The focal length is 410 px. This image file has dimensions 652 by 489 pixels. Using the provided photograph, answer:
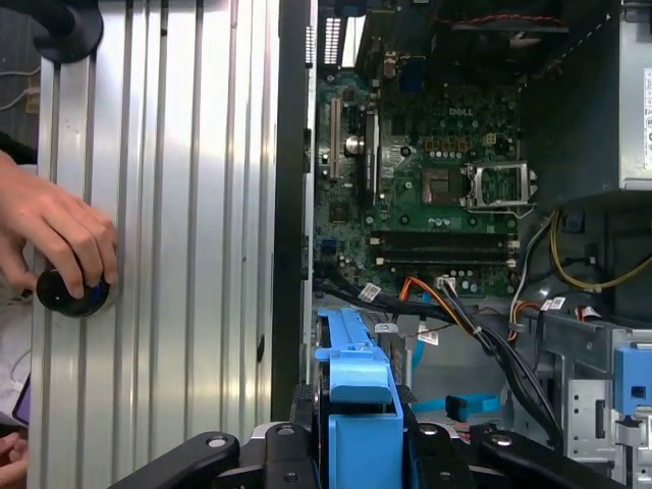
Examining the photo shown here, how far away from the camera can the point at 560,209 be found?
0.420 m

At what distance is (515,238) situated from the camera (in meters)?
0.434

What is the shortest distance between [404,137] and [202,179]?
23.1cm

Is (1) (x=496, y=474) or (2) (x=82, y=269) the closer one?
(1) (x=496, y=474)

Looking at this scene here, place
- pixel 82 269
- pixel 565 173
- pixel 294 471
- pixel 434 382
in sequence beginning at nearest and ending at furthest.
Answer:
1. pixel 294 471
2. pixel 565 173
3. pixel 82 269
4. pixel 434 382

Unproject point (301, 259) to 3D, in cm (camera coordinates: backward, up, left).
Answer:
(-27.4, -0.7, 1.5)

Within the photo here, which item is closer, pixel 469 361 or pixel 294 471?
pixel 294 471

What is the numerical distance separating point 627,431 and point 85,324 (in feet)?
1.698

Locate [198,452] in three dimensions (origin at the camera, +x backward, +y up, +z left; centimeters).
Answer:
(-9.9, -5.1, 3.1)

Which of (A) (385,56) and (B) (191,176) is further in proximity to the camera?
(B) (191,176)

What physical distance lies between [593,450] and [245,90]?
0.469 metres

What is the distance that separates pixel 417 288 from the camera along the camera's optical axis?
41.1 cm

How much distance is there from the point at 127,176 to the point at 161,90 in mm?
106

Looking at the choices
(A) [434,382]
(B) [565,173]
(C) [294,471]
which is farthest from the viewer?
(A) [434,382]

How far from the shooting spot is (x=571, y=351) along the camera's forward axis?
0.344 metres

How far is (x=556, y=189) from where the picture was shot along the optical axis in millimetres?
383

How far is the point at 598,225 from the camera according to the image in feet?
1.487

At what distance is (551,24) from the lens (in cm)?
30.4

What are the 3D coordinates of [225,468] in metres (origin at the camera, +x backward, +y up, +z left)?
(-0.101, -0.055, 0.025)

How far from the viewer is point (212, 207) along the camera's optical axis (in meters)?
0.455

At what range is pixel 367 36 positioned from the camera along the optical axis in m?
0.375

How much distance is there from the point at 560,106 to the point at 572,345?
22.1 centimetres

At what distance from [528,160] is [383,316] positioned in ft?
0.755
